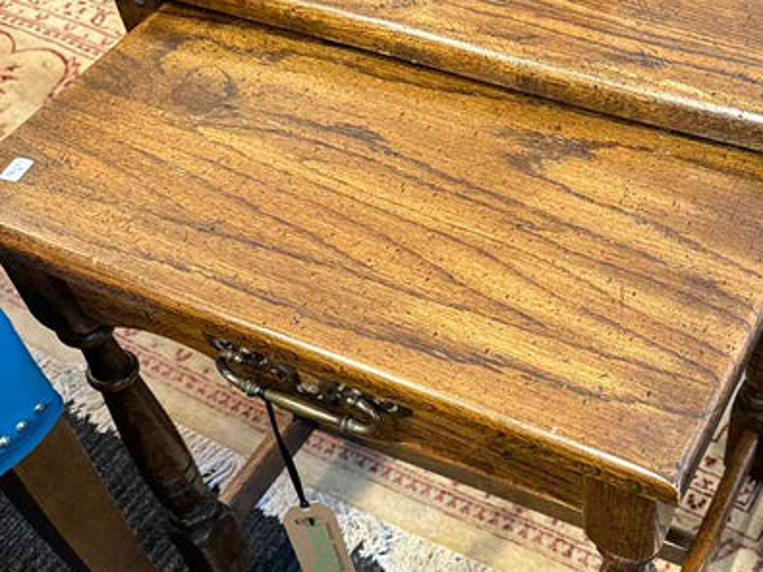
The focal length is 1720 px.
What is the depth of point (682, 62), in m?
1.05
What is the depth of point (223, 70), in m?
1.10
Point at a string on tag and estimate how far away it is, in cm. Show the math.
Pixel: (286, 455)
Opposite edges: (265, 399), (304, 509)
Size in the image = √((304 - 265)² + (509 - 399)²) = 117 px
Real size ≈ 8.2 cm
Distance from the camera = focal length × real size / size in the image = 1720 × 8.2 / 117 = 120.5 cm
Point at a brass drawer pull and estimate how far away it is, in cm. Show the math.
Pixel: (304, 397)
Opposite edges: (217, 360), (402, 418)
Size in the image = √((402 - 217)² + (418 - 360)²) = 194 px
Real size ≈ 11.5 cm
Distance from the camera = focal length × real size / size in the image = 1720 × 11.5 / 194 = 102.0 cm
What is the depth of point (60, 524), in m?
1.17
